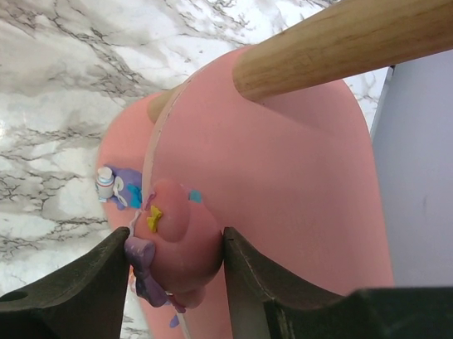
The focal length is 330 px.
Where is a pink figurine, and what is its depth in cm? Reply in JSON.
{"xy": [173, 244], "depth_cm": 13.7}
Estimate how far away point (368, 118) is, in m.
0.509
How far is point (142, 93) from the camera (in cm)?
36.6
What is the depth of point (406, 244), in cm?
47.5
